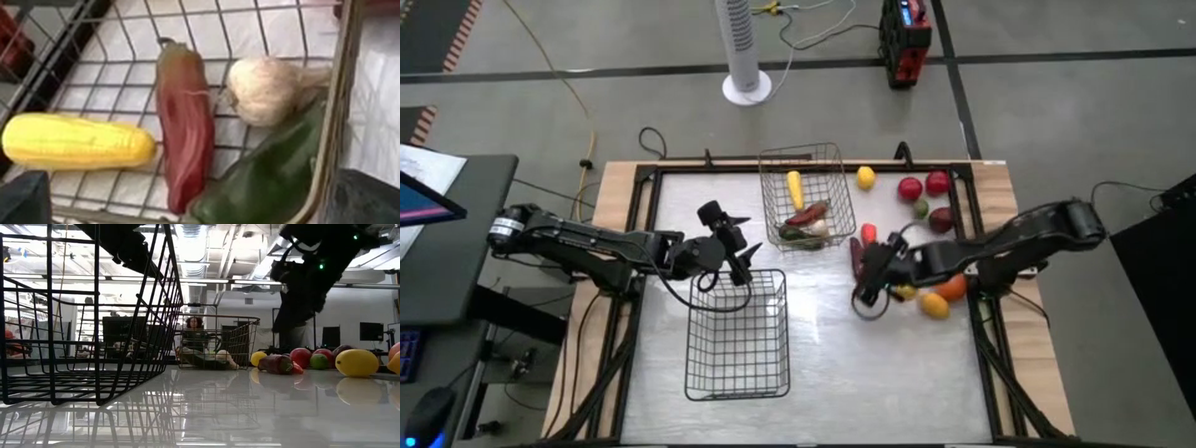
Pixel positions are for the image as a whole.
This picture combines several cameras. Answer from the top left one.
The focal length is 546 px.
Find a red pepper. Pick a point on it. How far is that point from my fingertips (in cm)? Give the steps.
Where the fingertips would meet: at (189, 198), depth ~ 11.0 cm
Red pepper: at (180, 133), depth ~ 34.1 cm
Ahead = object depth - fingertip depth = 34.1 - 11.0 = 23.1 cm
Right of the fingertips ~ 1.6 cm
Down from the fingertips ~ 0.0 cm
Straight-line distance = sqrt(ahead**2 + right**2 + down**2) = sqrt(23.1**2 + 1.6**2 + 0.0**2) = 23.2 cm
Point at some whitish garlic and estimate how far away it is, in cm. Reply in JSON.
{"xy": [264, 88], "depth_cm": 32.9}
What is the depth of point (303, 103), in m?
0.33
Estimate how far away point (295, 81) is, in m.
0.33
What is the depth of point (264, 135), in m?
0.35
